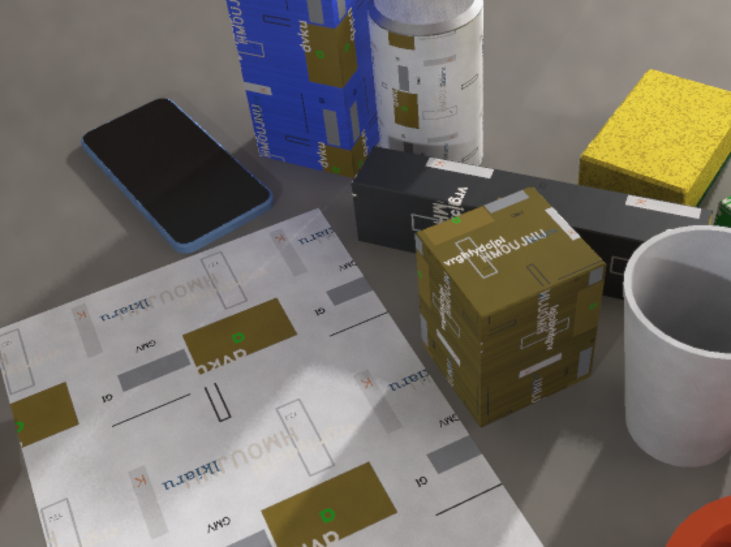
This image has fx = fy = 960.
> I want the one farther from the camera, the phone at 176,175 or the point at 65,373. Reply in plain English.
As for the phone at 176,175 and the point at 65,373, the farther away is the phone at 176,175.
> which is nearer, the cup at 705,311 or the can at 429,65
Reply in plain English.
Of the cup at 705,311 and the can at 429,65, the camera is closer to the cup.
> What distance is the point at 392,29 from the camera at? Reply in plain English.
The distance from the camera to the point at 392,29 comes out to 533 mm.
> i need the depth for the point at 382,130
Reply in plain English.
As far as I can tell, the point at 382,130 is 601 mm from the camera.
